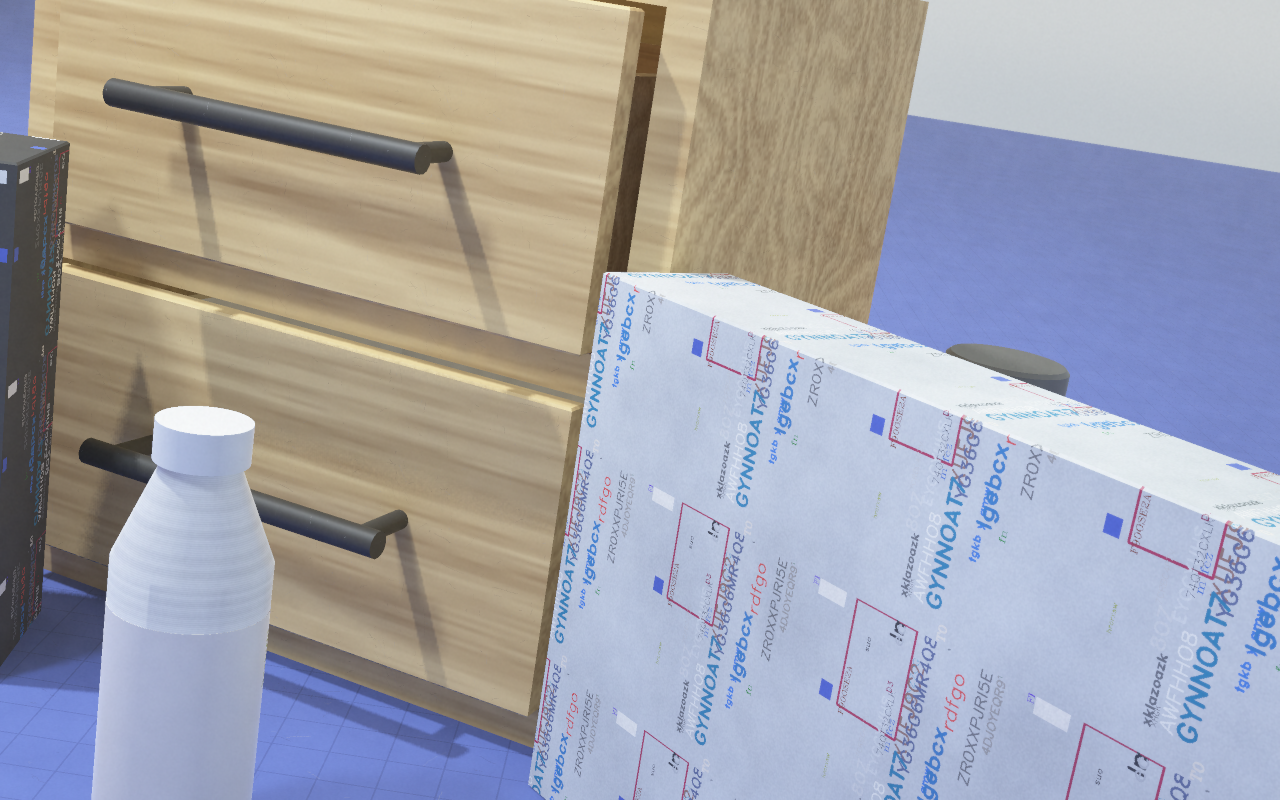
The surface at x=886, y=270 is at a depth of 1972 mm.
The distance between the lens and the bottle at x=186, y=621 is 493 mm.
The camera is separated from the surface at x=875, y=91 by 761 mm.
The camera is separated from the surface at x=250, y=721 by 521 mm.
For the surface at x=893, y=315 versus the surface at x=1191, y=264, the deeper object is the surface at x=1191, y=264.
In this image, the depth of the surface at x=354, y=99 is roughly 619 mm.
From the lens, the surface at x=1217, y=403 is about 1504 mm away.
